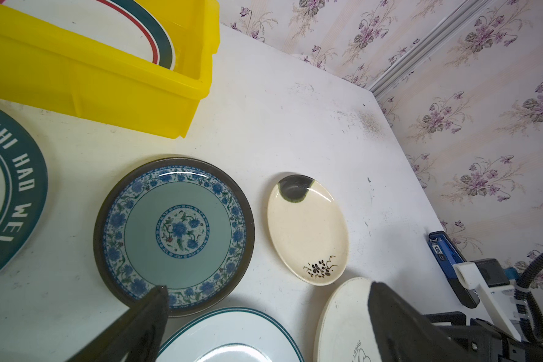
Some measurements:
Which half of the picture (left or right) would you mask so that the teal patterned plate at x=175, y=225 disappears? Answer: left
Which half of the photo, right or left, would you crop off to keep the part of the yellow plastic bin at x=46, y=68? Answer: right
